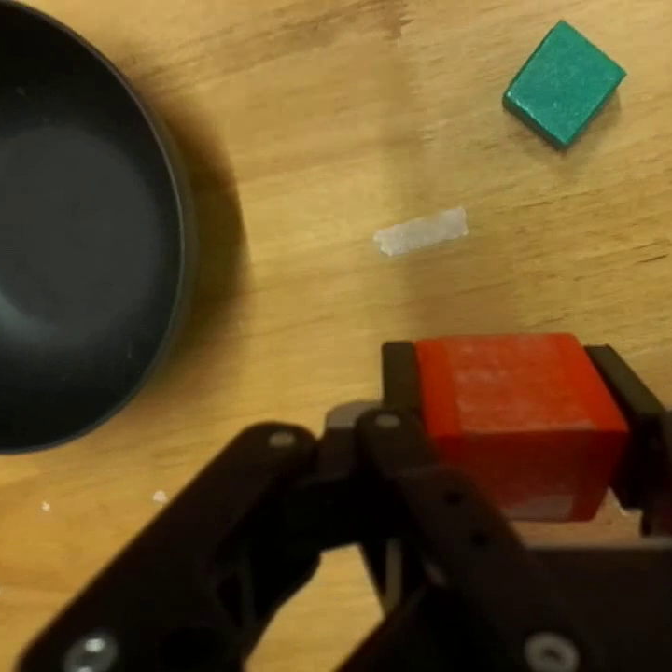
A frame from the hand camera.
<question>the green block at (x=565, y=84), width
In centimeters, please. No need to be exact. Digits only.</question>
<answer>3</answer>
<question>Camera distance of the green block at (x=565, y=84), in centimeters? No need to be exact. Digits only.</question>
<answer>26</answer>
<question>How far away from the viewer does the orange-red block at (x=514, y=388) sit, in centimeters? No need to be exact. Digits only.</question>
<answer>14</answer>
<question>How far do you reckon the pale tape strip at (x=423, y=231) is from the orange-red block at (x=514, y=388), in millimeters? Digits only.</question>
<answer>167</answer>
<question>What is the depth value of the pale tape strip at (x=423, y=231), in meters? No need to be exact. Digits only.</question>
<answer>0.30</answer>
